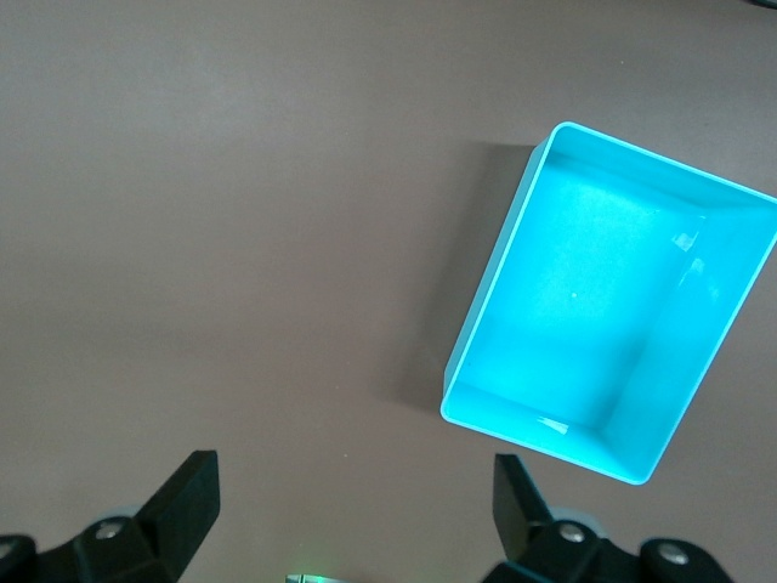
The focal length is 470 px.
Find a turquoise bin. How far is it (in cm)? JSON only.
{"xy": [629, 254], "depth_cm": 55.6}
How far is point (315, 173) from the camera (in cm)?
55.3
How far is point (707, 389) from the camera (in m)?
0.587
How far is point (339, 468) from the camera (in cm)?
63.2
